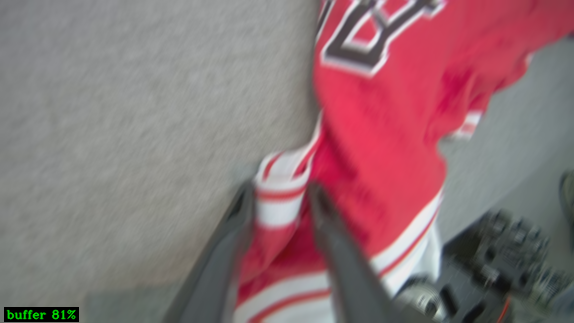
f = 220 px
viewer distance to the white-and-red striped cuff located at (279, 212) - 9.6 centimetres
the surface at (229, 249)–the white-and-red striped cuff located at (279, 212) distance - 2.9 centimetres
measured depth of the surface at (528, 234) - 39.7 centimetres
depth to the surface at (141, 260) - 10.3 centimetres
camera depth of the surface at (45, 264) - 9.2 centimetres
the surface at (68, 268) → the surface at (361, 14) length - 17.6 centimetres
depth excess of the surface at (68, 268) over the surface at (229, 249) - 2.3 centimetres
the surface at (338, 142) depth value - 10.2 centimetres
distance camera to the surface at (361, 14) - 9.8 centimetres
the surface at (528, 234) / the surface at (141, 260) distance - 61.5 centimetres
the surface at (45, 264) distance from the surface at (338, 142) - 14.3 centimetres
